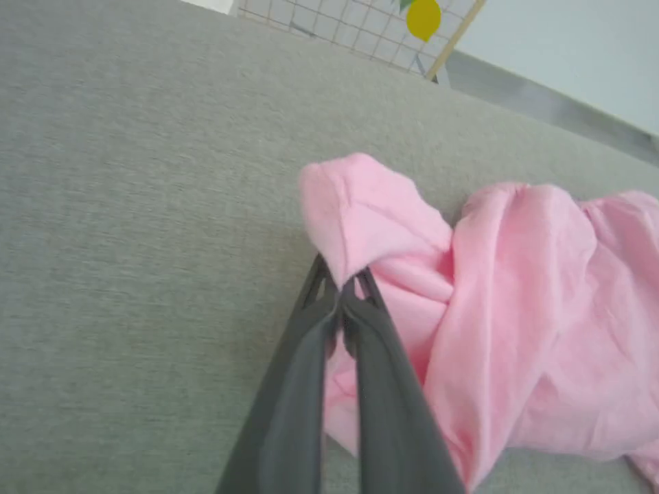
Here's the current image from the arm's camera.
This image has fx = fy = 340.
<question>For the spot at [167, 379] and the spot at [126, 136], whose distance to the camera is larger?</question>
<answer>spot at [126, 136]</answer>
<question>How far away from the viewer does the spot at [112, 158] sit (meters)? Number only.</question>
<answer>0.163</answer>
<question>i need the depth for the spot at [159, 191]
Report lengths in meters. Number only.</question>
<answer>0.164</answer>
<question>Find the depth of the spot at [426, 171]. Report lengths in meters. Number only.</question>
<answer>0.237</answer>
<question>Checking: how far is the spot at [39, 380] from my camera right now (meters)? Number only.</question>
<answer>0.121</answer>
